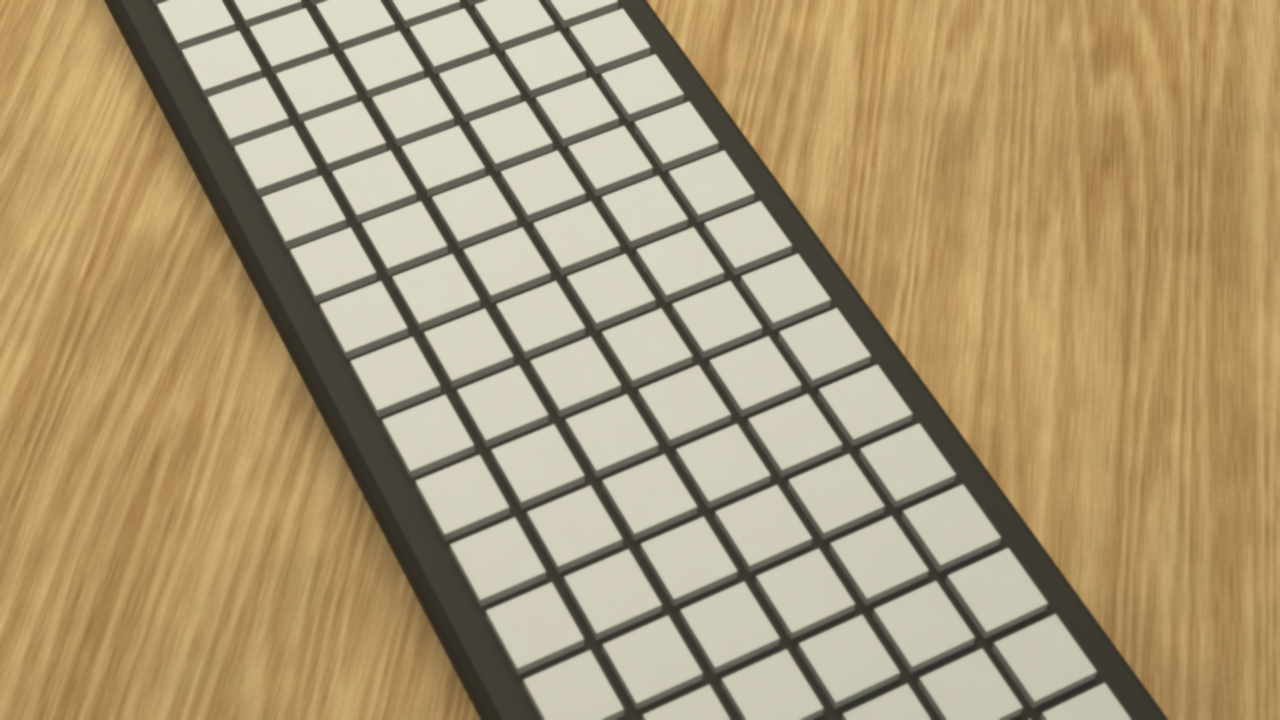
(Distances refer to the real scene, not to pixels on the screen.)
**need distance pixel x=753, y=388 to pixel x=390, y=220
Tell me briefly.**
It's about 10.2 cm.

**Tell me how far into the scene pixel x=390, y=220 sits, measured from the camera. Tell me briefly.**
Somewhere near 55.1 cm.

**Quick one: depth of pixel x=846, y=319? Tell me briefly.**
It's about 53.9 cm away.

**Distance of pixel x=894, y=408 relative to pixel x=581, y=321? Tell me briefly.**
The distance is about 7.9 cm.

